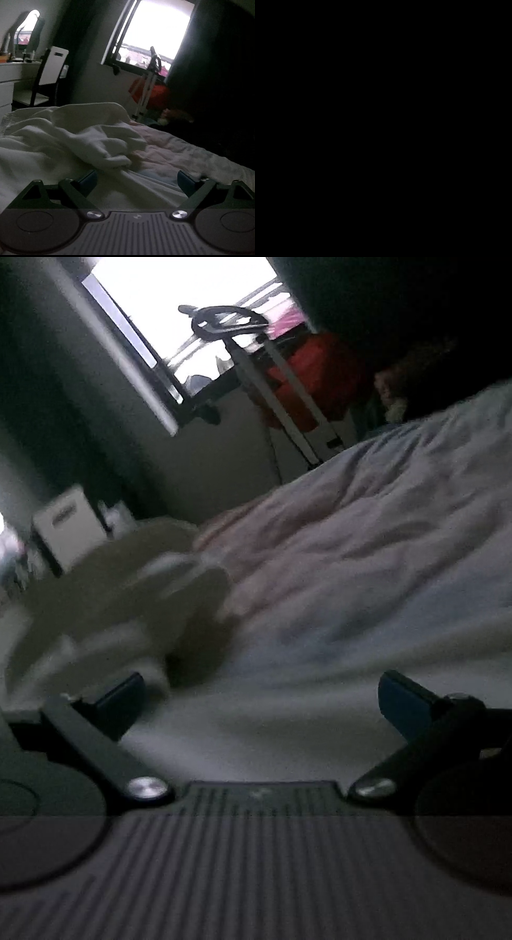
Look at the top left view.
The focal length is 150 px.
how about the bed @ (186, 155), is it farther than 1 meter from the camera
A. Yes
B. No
B.
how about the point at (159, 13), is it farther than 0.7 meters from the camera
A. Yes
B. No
A.
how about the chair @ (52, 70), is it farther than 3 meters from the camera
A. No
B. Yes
A.
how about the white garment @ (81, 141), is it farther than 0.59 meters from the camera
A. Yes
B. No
B.
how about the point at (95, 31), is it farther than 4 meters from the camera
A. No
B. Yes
A.
